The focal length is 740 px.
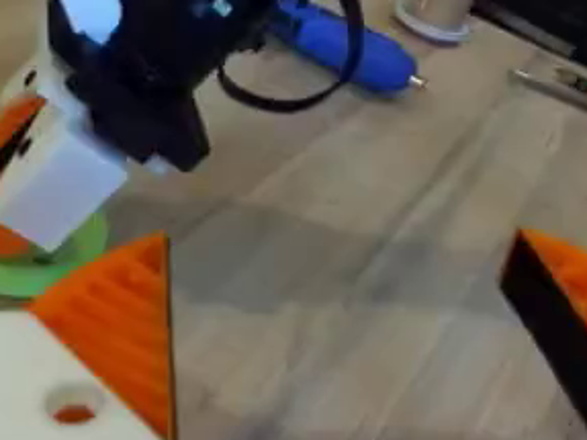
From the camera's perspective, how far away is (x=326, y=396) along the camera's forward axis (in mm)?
376

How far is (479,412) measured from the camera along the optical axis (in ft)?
1.332

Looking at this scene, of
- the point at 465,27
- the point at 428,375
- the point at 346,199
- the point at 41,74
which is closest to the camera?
the point at 41,74

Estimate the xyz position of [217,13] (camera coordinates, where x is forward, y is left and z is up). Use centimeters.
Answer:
(27.4, 2.8, 7.6)

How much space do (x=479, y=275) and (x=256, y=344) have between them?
18.4 centimetres

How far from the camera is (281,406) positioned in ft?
1.180

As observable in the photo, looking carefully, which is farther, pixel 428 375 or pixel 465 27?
pixel 465 27

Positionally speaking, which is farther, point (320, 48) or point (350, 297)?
point (320, 48)

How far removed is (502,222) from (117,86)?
0.369 meters

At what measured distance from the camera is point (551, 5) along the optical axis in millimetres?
1662

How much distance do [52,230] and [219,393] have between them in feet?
0.375

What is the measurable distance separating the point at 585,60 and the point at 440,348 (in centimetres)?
138.7

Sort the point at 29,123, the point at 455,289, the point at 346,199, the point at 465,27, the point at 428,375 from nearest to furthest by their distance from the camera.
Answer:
the point at 29,123 < the point at 428,375 < the point at 455,289 < the point at 346,199 < the point at 465,27

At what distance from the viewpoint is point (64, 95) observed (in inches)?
10.84

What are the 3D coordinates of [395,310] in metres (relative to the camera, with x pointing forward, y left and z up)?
(0.447, -0.057, -0.052)

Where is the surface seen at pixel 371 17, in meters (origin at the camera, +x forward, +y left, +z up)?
(0.822, -0.081, 0.217)

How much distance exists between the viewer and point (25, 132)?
31.3 cm

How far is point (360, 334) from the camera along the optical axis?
420 mm

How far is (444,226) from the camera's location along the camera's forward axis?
0.538 metres

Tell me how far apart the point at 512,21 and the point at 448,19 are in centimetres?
98.1

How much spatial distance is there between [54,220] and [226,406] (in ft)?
0.395

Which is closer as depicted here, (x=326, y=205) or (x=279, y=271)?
(x=279, y=271)

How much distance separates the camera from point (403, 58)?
25.74 inches
